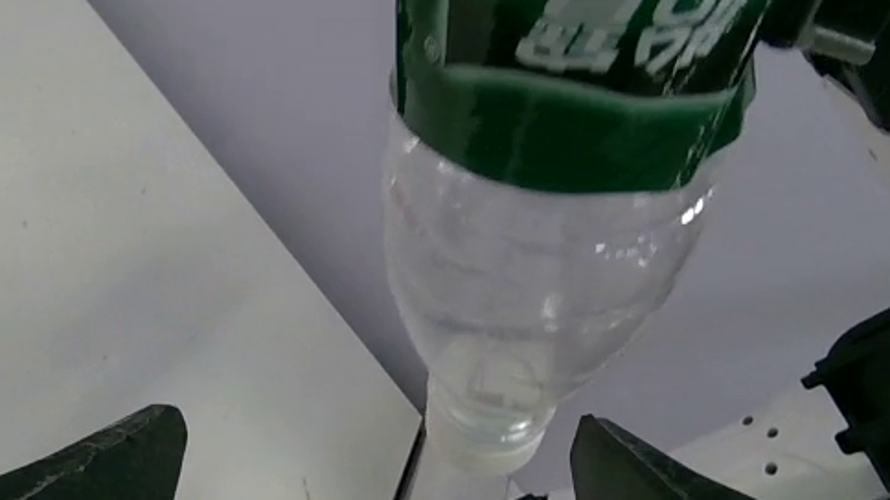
Query: Estimate how far from the lens the bottle seen at (523, 287) is. Measure in centimetres. Number only.
Result: 12.3
Query: What direction, left or right, puts the gripper in line with the bottle seen at (523, 287)?
Result: right
